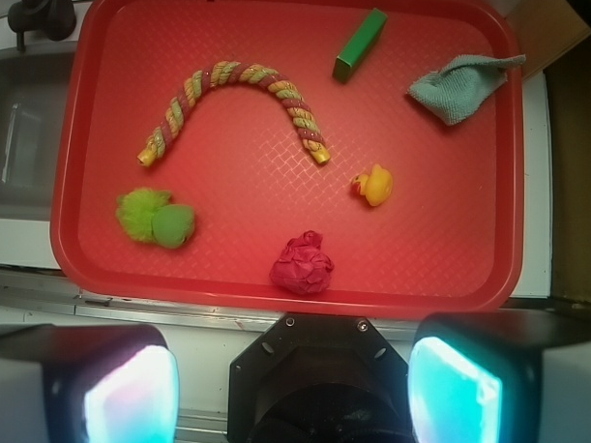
the tray at 280,299 depth estimate	26.8 centimeters.
the green block depth estimate	27.7 centimeters.
